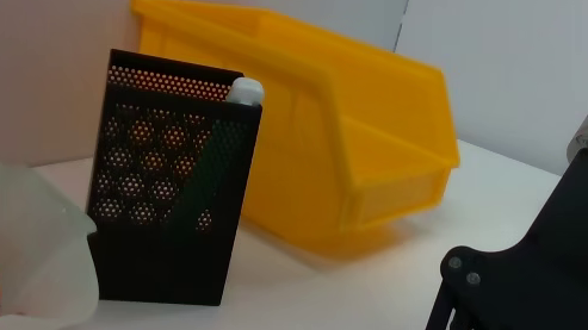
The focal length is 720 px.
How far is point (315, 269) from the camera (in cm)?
44.7
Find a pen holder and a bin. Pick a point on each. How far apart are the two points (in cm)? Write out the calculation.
Pen holder: at (175, 145), depth ≈ 34.0 cm
Bin: at (321, 128), depth ≈ 43.5 cm
Offset in the image plane ≈ 6.4 cm
Depth offset = 43.5 - 34.0 = 9.5 cm
Distance = sqrt(offset in the image plane^2 + depth offset^2) = sqrt(6.4^2 + 9.5^2) = 11.5 cm
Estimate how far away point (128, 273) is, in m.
0.355
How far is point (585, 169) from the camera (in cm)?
29.9
